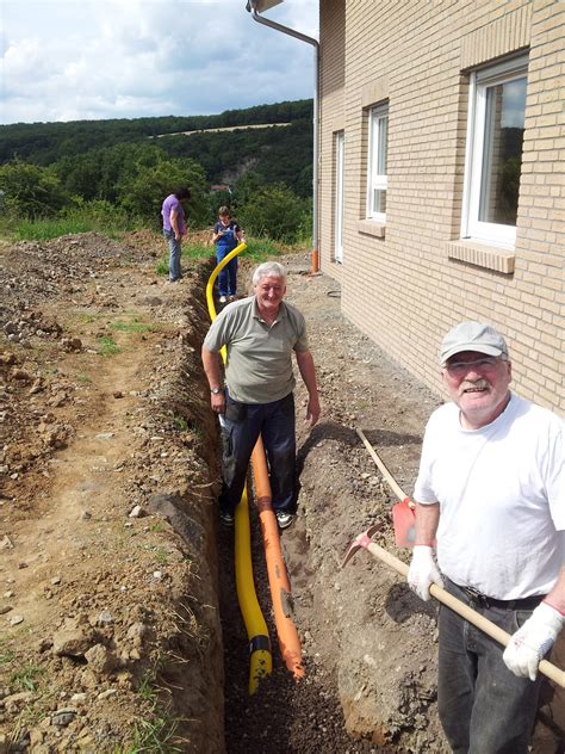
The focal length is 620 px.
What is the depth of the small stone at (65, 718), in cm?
259.6
